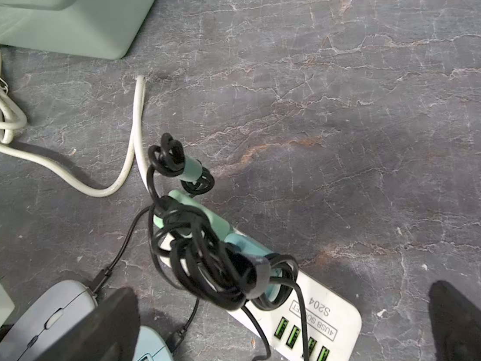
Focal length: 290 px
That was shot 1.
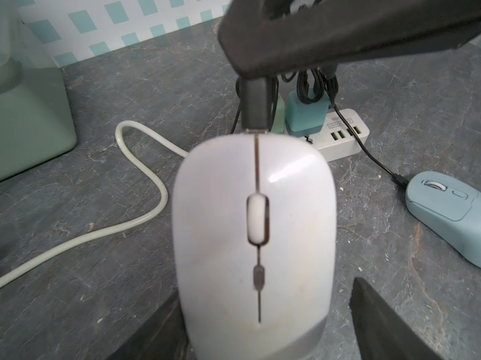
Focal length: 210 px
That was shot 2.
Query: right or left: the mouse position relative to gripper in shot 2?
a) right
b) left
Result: a
